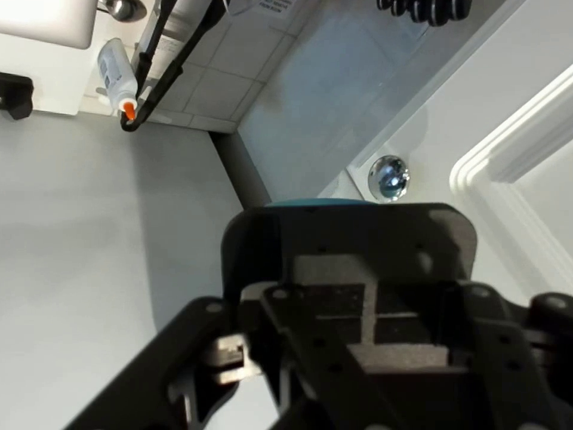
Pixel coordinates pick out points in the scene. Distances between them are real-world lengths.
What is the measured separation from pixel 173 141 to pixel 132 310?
37.5 centimetres

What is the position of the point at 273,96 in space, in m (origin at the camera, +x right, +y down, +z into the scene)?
(-0.027, -0.230, 0.851)

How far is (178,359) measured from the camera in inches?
3.78

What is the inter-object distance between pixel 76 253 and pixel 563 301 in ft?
1.920

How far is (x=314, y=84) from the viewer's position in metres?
0.775

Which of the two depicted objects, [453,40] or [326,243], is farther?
[453,40]

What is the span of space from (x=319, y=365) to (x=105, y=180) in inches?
26.22

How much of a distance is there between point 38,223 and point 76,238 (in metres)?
0.050

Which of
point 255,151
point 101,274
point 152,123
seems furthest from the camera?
point 255,151

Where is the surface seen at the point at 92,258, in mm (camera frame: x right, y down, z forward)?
(-265, 59, 591)

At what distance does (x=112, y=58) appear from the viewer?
2.100 ft

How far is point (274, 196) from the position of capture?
0.897 meters

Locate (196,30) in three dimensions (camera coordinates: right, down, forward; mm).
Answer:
(-133, -273, 646)

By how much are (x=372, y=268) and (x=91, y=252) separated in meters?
0.550

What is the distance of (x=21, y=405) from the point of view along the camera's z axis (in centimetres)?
44.6

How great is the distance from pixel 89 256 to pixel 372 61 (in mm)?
506

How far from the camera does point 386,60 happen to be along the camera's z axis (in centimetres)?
66.7

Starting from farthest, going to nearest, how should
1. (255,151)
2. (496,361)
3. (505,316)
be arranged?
(255,151) → (505,316) → (496,361)

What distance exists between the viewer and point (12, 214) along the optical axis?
562mm

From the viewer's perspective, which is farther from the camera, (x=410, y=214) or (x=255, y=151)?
(x=255, y=151)

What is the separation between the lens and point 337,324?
135 mm

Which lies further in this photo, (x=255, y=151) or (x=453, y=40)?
(x=255, y=151)

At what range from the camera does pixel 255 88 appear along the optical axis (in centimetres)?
84.8
